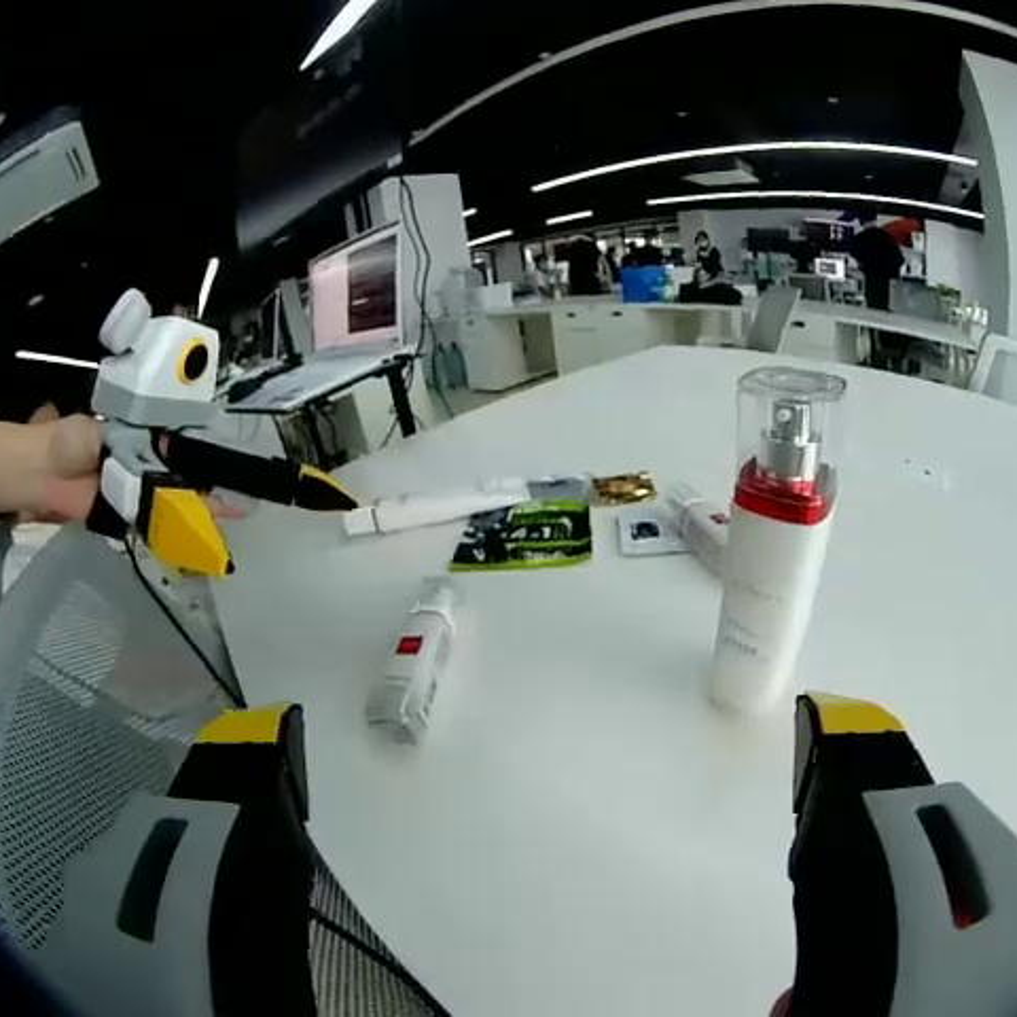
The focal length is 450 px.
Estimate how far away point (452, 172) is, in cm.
402.9
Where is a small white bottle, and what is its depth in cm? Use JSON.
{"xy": [789, 475], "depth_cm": 14.5}
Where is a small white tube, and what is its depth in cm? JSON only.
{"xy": [407, 509], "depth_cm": 42.5}
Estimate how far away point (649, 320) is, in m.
2.572
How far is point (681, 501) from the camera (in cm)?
35.4
